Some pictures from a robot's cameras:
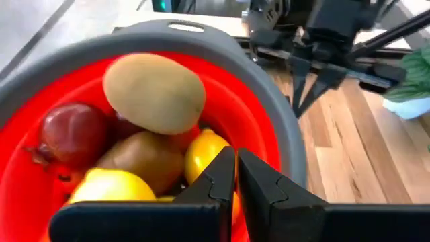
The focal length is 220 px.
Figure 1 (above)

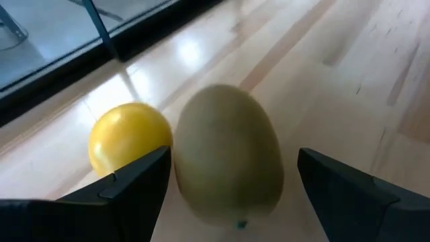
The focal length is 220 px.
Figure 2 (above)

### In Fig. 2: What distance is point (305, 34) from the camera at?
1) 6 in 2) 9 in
2

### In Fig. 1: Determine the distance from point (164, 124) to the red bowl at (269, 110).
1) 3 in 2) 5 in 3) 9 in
1

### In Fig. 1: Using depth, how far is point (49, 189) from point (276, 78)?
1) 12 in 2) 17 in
2

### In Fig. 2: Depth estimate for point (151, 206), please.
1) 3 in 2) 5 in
1

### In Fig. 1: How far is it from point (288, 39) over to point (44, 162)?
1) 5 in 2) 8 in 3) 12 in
3

